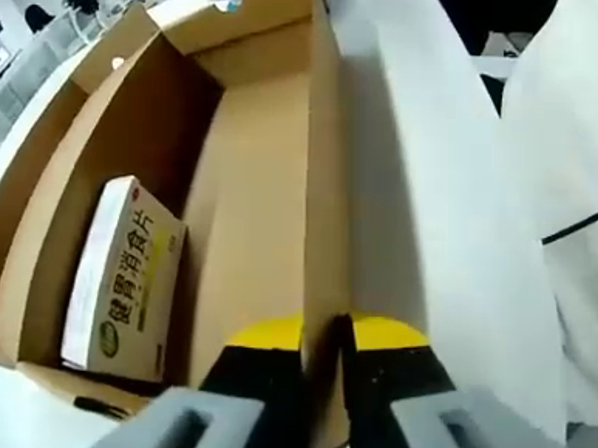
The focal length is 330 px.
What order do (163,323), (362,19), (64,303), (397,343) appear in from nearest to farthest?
(397,343) → (64,303) → (163,323) → (362,19)

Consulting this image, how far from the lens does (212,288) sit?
8.18 inches

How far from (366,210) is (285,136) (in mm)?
94

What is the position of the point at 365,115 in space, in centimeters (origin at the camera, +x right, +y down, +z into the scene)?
(5.2, -8.5, 24.1)

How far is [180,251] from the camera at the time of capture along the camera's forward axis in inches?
8.95

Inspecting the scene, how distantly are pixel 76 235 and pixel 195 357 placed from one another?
105 mm

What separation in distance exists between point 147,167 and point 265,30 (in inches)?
6.13

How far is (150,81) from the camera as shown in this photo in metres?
0.237

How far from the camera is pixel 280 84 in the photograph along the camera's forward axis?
28.7 centimetres

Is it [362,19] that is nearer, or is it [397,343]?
[397,343]

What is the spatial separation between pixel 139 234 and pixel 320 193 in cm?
12.4

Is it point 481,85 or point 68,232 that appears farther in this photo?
point 481,85

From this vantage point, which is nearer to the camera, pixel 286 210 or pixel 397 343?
pixel 397 343

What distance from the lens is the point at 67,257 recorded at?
0.160 metres

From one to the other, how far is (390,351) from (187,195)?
215 mm

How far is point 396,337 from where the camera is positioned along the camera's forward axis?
0.295 ft

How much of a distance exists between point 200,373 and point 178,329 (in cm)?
3.5

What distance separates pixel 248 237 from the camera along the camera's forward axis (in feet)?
0.713

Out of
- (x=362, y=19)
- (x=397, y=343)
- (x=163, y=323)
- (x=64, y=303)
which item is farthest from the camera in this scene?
(x=362, y=19)

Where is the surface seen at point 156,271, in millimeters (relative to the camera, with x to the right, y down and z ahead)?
(-94, 34, 201)

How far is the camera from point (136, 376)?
0.540 feet

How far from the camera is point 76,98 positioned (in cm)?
29.8

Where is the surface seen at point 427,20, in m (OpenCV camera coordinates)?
(0.136, -0.213, 0.278)
